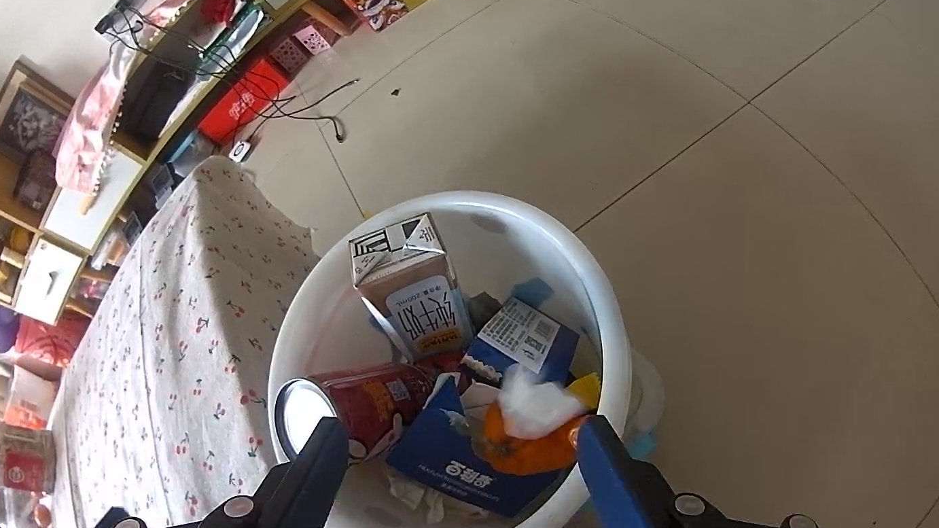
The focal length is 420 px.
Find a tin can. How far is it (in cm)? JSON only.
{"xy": [376, 400], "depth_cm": 20.4}
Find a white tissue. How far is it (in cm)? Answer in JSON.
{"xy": [534, 409], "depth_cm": 20.4}
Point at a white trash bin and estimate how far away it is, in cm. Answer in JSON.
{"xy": [503, 244], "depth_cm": 23.1}
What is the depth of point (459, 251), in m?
0.250
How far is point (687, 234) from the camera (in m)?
0.453
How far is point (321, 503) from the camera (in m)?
0.088
